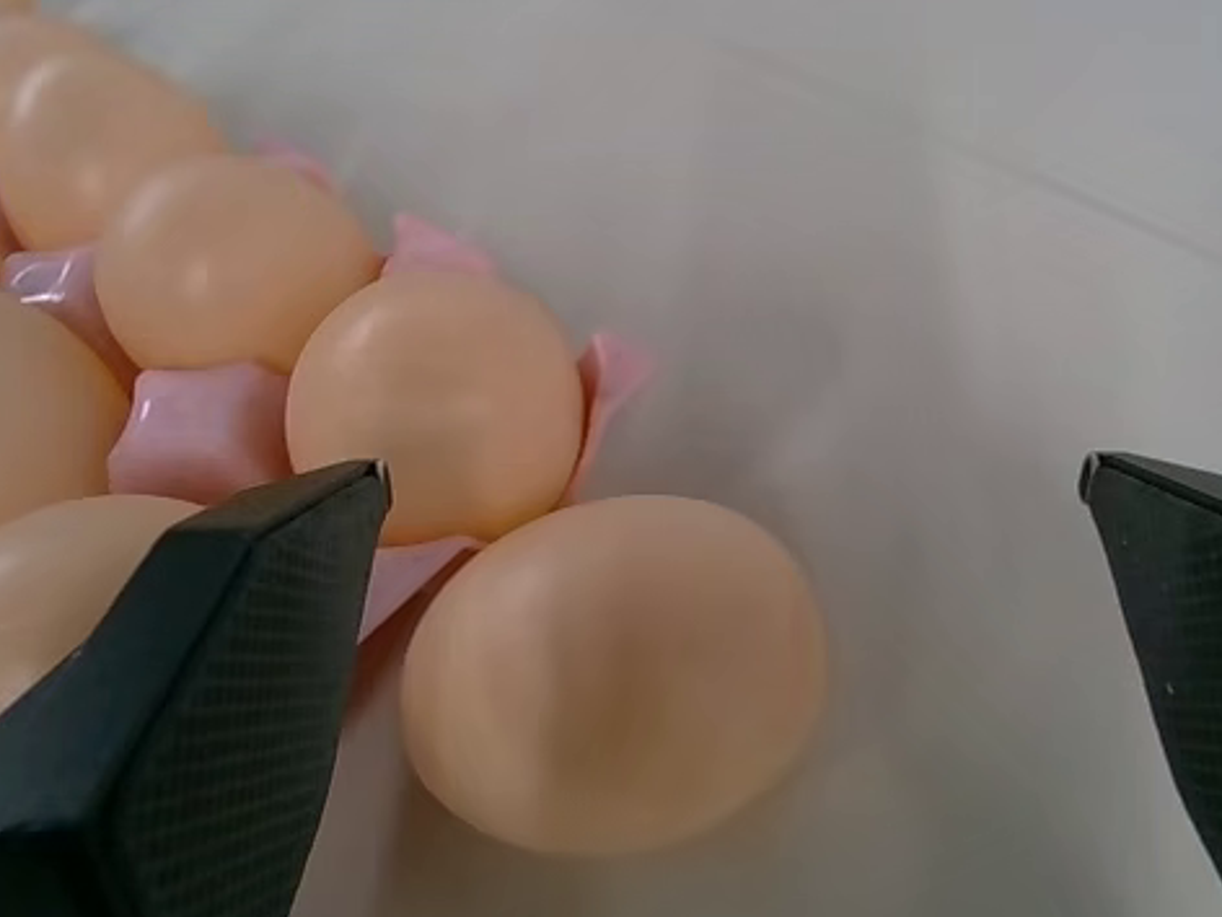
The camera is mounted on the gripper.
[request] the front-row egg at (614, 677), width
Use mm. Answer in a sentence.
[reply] The front-row egg at (614, 677) is roughly 48 mm across.
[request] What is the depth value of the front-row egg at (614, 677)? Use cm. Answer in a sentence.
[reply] From the lens, the front-row egg at (614, 677) is about 10.9 cm away.
